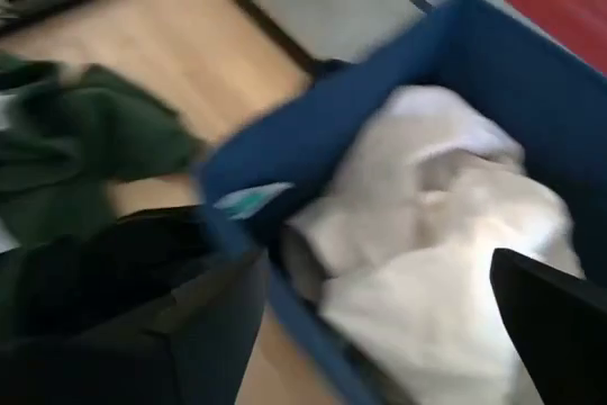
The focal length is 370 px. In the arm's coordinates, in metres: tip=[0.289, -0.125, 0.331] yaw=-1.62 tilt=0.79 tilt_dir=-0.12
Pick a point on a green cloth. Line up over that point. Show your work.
Green cloth: pixel (92, 133)
Spot straight below the gripper: (337, 342)
Offset right in the image ≈ -0.285 m
Offset up in the image ≈ 0.213 m
Image right, in the arm's axes = (cos(yaw), sin(yaw)) = (cos(-1.62), sin(-1.62)) = (-0.049, -0.999)
Image up, in the arm's axes = (-sin(yaw), cos(yaw)) = (0.999, -0.049)
Move = offset right × image right + offset up × image up = -0.285 × (-0.049, -0.999) + 0.213 × (0.999, -0.049) = (0.227, 0.274) m
New position = tip + move = (0.289, -0.125) + (0.227, 0.274) = (0.516, 0.149) m
Distance to move = √(0.227² + 0.274²) = 0.356 m
Lined up to begin with (within 0.02 m)? 0.356 ≥ 0.02, so no
